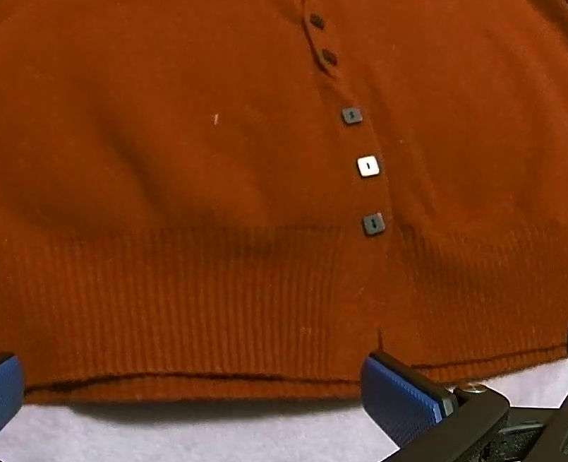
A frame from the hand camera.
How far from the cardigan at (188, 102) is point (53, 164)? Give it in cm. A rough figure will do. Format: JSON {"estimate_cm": 7}
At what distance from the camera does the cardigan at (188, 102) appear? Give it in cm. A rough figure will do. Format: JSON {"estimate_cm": 26}
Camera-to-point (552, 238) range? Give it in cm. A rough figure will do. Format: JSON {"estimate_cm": 28}
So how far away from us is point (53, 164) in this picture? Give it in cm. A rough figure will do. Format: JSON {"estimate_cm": 23}
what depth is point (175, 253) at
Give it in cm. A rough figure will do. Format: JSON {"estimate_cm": 23}
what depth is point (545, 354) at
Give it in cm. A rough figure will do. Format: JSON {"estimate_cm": 26}
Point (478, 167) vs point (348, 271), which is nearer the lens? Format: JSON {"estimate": "point (348, 271)"}
